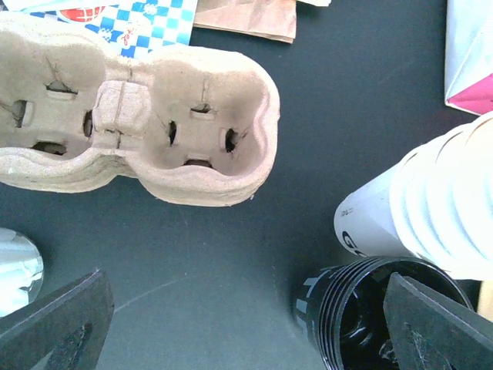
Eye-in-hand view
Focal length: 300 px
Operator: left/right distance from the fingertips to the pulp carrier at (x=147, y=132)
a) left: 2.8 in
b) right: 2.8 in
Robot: a) left: 2.8 in
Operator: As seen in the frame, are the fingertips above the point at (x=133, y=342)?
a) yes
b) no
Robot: a) yes
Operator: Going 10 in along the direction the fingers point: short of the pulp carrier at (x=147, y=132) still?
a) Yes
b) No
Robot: b) No
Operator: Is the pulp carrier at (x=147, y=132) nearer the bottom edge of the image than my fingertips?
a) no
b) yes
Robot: a) no
